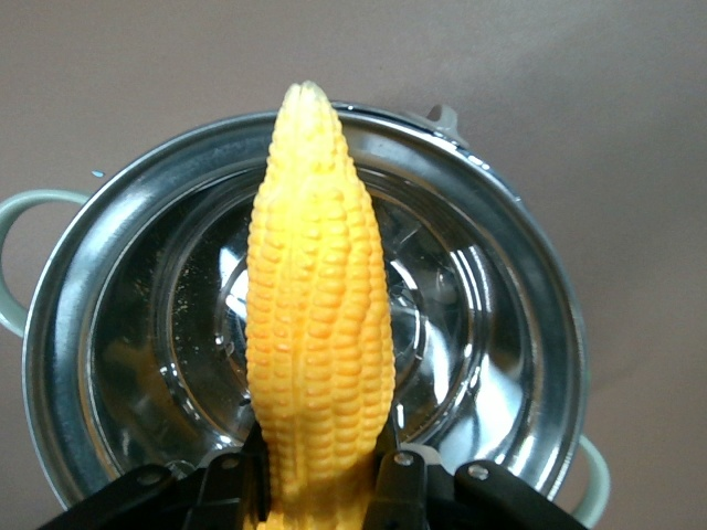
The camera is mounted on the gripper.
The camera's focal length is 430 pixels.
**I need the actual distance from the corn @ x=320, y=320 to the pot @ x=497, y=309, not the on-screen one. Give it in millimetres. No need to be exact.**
Approx. 104 millimetres

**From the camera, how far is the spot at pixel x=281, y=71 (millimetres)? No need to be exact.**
Approx. 278 millimetres

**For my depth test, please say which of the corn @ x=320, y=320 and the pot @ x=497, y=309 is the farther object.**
The pot

